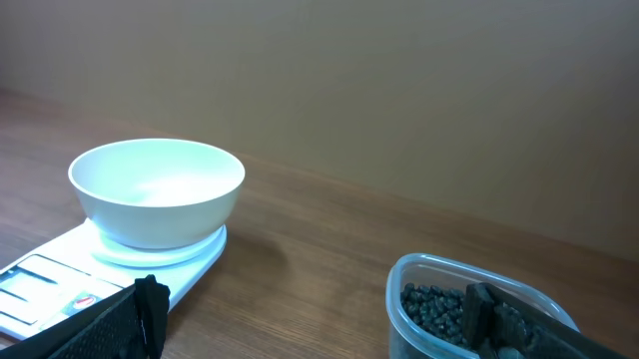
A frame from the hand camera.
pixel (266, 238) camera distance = 43cm
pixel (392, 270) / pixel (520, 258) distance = 31cm
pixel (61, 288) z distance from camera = 28cm
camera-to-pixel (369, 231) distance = 49cm
